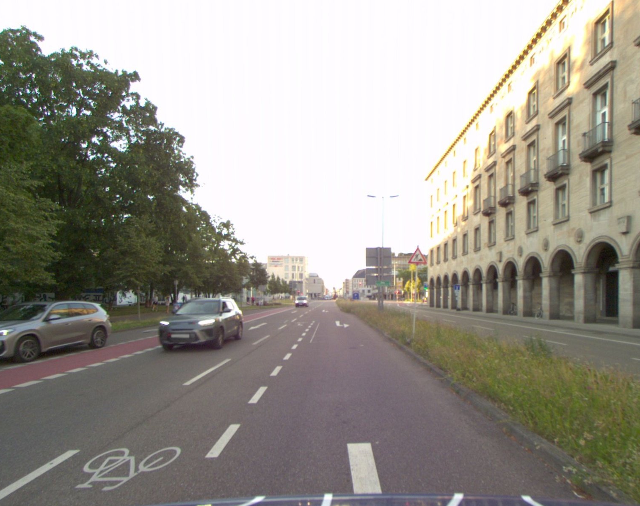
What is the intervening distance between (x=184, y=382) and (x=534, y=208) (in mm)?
29111

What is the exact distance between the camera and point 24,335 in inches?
394

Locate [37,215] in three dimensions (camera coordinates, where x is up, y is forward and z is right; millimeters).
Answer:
(1321, 15257, -10775)

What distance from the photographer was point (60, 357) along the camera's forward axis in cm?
1163

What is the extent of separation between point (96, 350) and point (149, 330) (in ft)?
29.6

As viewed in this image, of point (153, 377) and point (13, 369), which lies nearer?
point (153, 377)

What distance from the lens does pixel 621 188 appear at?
1983 cm

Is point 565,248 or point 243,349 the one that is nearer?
point 243,349

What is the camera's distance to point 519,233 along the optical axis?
3049cm

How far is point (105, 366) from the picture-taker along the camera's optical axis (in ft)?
31.8

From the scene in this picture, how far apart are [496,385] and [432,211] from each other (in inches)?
2186

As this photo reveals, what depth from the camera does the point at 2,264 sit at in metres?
14.1

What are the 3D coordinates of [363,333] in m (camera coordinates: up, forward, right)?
(-3.49, 16.09, 1.86)

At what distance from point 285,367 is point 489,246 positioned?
32117 mm

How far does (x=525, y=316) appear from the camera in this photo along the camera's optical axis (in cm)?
2873

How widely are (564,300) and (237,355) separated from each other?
28.5 m

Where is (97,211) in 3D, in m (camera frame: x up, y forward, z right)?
(2.35, 23.99, -13.40)

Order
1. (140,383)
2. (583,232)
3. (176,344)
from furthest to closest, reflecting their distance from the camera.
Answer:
(583,232) → (176,344) → (140,383)

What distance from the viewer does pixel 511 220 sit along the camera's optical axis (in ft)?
107

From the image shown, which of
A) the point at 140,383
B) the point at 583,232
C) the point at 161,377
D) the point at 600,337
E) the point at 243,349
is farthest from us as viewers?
the point at 583,232

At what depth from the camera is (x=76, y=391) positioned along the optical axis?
23.1 ft

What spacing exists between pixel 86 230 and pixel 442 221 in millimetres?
41801

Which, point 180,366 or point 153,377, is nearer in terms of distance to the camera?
point 153,377
